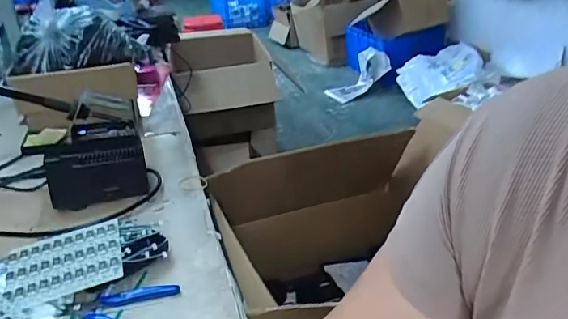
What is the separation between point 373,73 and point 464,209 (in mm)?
2491

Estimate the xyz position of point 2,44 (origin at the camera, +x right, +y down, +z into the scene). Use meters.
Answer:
(-1.120, -0.458, 1.825)

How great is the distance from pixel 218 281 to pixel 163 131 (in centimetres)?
48.1

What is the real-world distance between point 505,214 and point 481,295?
0.05 metres

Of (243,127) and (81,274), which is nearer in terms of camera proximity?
(81,274)

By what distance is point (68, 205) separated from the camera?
27.95 inches

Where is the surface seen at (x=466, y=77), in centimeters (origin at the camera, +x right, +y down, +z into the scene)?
(96.9, -43.6, 244.2)

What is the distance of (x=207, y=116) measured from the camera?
1.67 metres

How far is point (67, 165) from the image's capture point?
2.209 feet

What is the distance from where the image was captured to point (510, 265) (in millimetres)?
247

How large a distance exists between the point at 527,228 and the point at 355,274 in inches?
34.81

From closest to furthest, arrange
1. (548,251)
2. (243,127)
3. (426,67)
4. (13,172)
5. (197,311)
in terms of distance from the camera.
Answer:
1. (548,251)
2. (197,311)
3. (13,172)
4. (243,127)
5. (426,67)

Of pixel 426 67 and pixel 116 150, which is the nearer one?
pixel 116 150

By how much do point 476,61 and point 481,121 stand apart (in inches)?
92.83

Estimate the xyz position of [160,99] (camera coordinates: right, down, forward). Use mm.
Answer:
(-308, -148, 1146)

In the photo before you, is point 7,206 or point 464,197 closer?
point 464,197

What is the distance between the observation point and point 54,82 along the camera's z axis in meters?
0.87

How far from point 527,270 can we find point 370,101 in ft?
8.05

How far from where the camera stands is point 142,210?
26.84 inches

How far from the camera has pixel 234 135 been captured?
5.939ft

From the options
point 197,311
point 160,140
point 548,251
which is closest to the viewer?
point 548,251

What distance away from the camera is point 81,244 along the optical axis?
22.09 inches

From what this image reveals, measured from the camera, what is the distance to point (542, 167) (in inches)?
9.29
